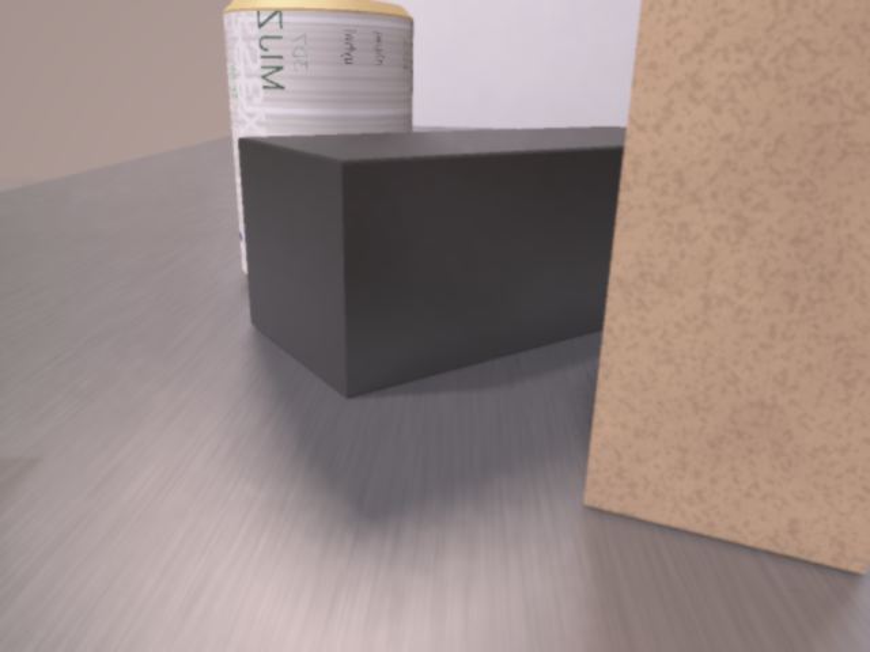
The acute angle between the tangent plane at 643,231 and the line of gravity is 0°.
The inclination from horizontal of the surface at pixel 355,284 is 90°.
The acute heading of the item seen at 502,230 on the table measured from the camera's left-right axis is 35°.
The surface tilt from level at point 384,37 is 90°.
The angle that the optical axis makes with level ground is 20°.
